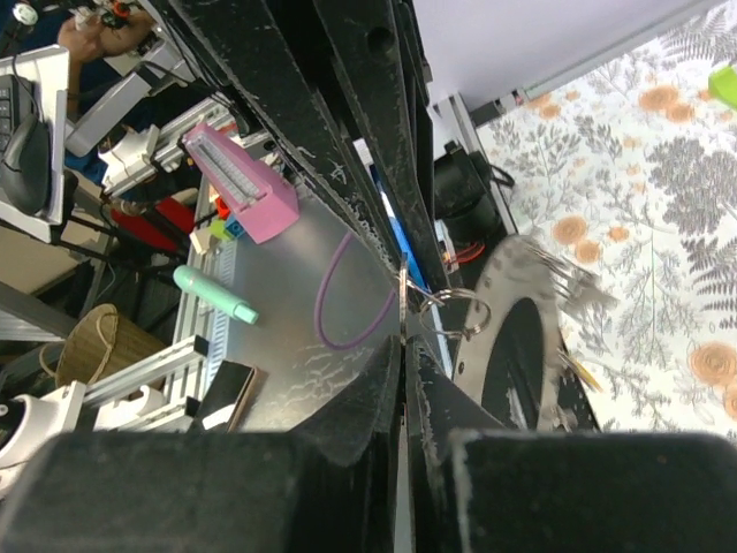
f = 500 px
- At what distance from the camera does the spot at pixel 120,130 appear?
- That's 1340 mm.
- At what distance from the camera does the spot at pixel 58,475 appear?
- That's 33 mm.
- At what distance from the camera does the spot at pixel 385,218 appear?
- That's 155 mm.
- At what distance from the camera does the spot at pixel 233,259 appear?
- That's 908 mm.
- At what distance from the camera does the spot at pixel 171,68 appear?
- That's 737 mm.
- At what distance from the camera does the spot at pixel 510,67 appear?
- That's 801 mm.
